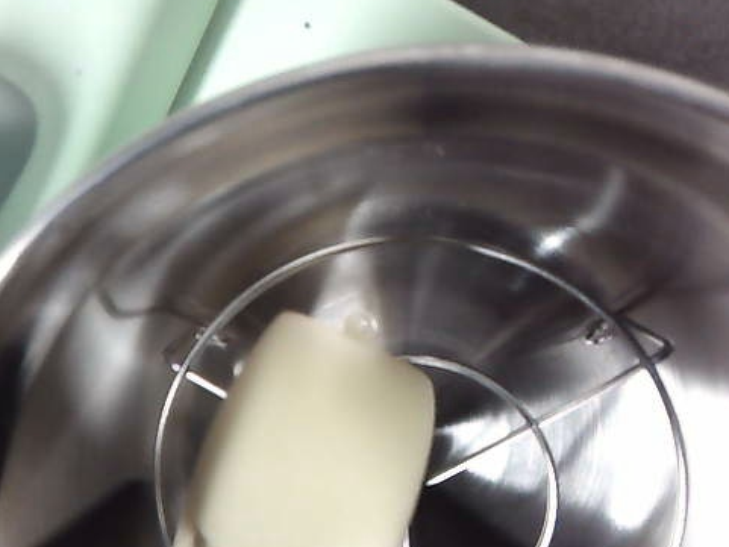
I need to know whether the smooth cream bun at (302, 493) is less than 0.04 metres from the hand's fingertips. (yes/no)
yes
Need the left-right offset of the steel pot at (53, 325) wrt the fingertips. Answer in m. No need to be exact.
left by 0.03 metres
